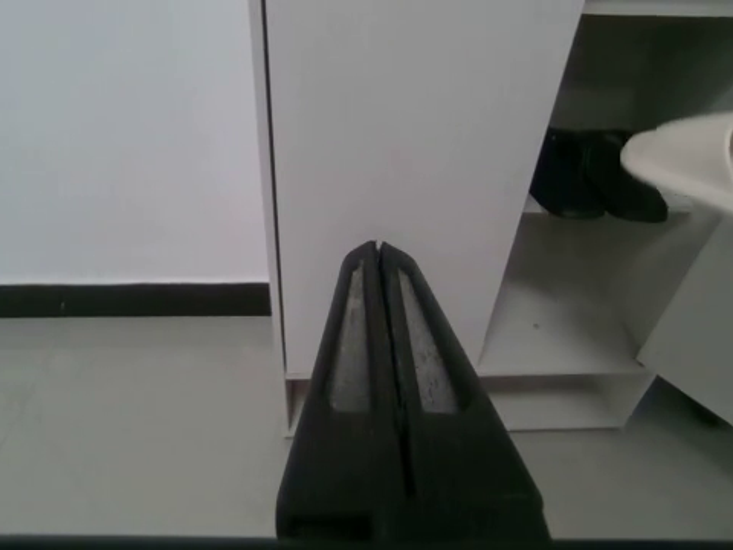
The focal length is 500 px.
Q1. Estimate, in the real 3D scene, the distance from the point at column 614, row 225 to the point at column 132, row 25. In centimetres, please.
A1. 69.2 centimeters

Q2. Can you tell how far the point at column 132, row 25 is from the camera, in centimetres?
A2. 57.9 centimeters

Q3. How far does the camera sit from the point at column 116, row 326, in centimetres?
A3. 81.6 centimeters

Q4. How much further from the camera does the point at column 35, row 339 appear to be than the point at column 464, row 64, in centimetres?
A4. 40.4 centimeters

